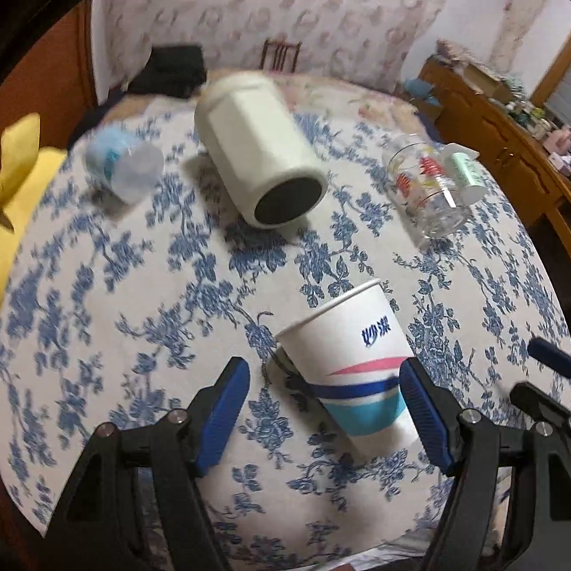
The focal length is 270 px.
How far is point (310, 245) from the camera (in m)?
0.215
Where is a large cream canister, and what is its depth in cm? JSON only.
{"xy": [258, 149], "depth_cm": 15.8}
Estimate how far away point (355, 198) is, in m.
0.255
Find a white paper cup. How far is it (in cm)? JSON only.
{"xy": [358, 365], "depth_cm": 12.0}
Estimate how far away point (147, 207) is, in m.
0.190
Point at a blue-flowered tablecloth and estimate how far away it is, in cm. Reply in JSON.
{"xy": [152, 281], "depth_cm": 16.6}
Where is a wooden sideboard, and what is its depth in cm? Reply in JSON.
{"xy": [525, 167], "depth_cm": 97.3}
